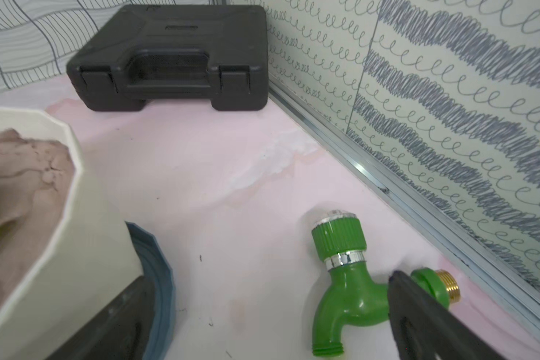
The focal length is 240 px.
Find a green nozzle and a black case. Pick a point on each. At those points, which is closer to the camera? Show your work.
Green nozzle: pixel (354, 300), depth ~ 16.3 cm
Black case: pixel (163, 51), depth ~ 29.9 cm
Compare the depths: 16.3 < 29.9
Closer to the camera: green nozzle
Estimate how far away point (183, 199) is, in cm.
23.7
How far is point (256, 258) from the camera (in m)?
0.201
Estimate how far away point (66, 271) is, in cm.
8.7
